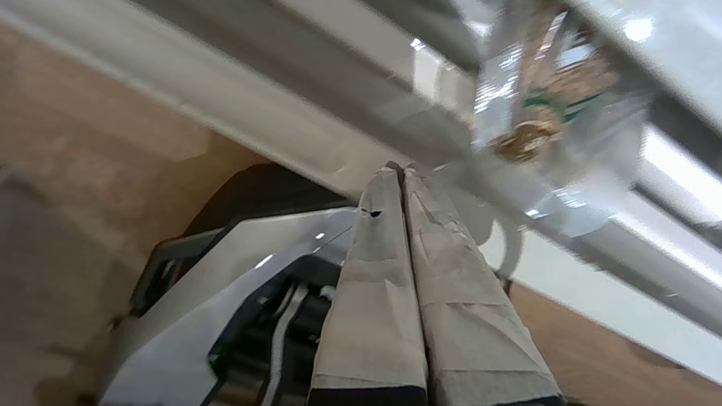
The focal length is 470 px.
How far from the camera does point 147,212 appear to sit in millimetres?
865

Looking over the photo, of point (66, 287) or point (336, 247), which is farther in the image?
point (66, 287)

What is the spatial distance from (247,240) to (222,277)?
0.220 ft

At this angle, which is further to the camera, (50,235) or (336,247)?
(50,235)

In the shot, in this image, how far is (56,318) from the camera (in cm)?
102.0

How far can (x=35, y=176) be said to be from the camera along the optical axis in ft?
2.647

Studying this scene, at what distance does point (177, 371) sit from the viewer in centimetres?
70.6

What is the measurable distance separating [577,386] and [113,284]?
119.2cm

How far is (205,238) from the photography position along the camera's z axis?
2.034 ft

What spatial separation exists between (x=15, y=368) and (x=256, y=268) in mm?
888

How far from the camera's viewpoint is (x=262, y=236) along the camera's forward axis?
1.938 ft

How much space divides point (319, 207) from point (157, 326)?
1.003 ft

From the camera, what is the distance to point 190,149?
788 mm

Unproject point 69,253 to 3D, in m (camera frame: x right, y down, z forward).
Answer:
(-0.576, 0.099, 0.917)

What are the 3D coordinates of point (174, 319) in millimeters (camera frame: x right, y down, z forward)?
(-258, 162, 645)

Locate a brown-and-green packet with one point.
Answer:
(546, 103)

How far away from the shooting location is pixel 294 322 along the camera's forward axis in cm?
70.1

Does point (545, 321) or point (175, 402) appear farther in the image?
point (545, 321)
